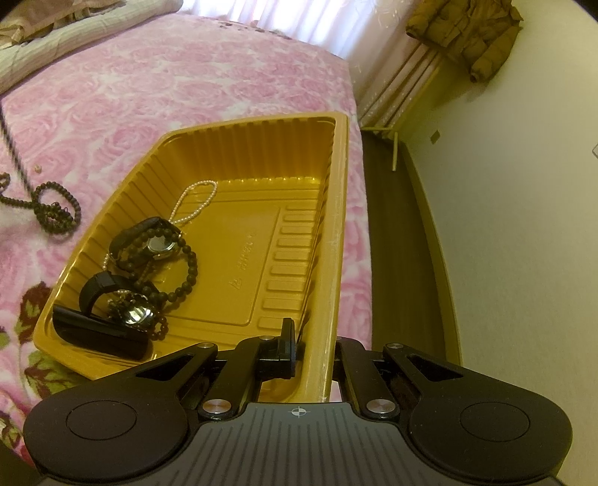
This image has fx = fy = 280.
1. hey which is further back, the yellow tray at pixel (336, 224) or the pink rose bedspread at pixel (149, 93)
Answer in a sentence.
Ranking the yellow tray at pixel (336, 224) and the pink rose bedspread at pixel (149, 93) by depth, the farther comes out as the pink rose bedspread.
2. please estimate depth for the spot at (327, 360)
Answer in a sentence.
As far as I can tell, the spot at (327, 360) is 96 mm from the camera.
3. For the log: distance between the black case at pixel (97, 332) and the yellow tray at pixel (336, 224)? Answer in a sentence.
Taking depth into account, the black case at pixel (97, 332) and the yellow tray at pixel (336, 224) are 169 mm apart.
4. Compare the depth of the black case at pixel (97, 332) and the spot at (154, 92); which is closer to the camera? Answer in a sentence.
Measured from the camera, the closer of the black case at pixel (97, 332) and the spot at (154, 92) is the black case at pixel (97, 332).
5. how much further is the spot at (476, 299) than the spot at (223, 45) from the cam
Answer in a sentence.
In this image, the spot at (476, 299) is behind the spot at (223, 45) by roughly 335 mm.
